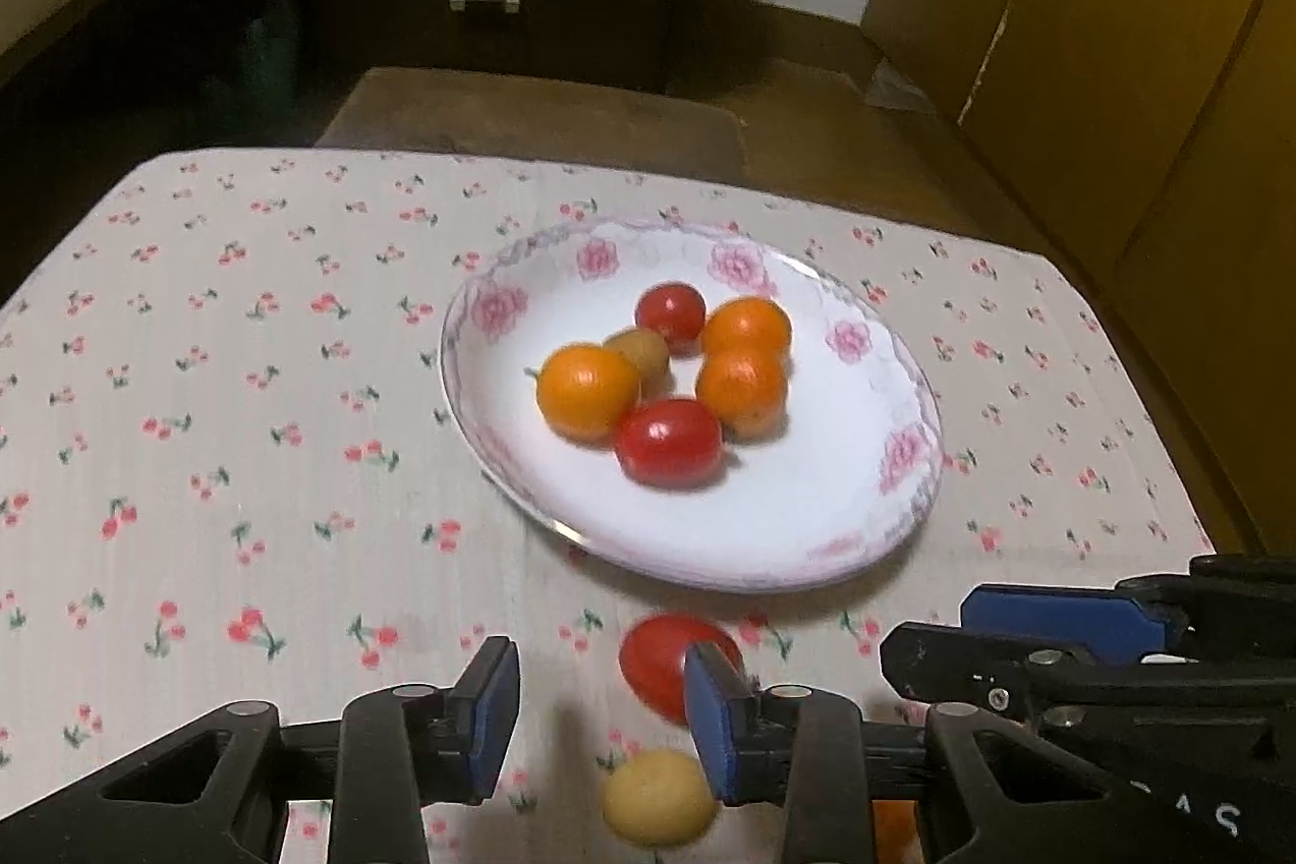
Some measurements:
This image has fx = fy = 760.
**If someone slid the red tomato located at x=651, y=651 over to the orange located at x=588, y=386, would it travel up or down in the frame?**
up

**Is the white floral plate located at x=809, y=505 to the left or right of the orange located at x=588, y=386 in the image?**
right

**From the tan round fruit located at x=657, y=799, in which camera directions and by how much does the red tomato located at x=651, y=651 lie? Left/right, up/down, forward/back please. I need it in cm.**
left: 0.1, then up: 3.5, then forward: 2.5

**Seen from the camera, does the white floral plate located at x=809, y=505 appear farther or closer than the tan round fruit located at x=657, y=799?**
farther

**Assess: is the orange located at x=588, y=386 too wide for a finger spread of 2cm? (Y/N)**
Y

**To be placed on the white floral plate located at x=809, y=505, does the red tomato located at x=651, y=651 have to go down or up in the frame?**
up

